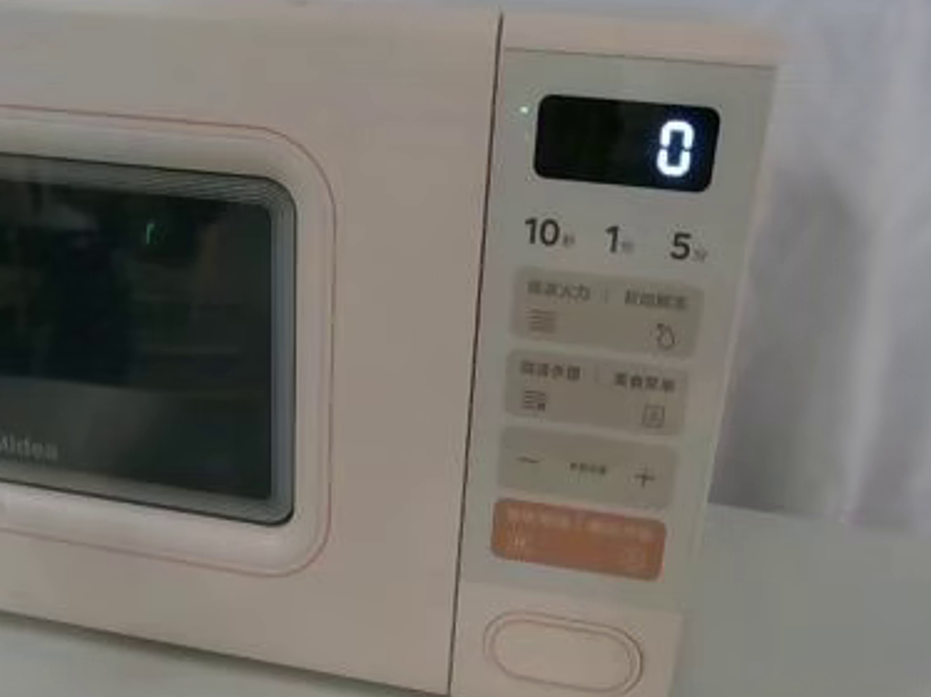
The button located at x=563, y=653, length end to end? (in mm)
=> 55
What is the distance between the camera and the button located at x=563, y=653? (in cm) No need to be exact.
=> 35
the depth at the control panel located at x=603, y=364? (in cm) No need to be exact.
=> 31
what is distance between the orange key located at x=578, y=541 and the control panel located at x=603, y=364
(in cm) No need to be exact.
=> 6
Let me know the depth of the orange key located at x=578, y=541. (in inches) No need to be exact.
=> 13
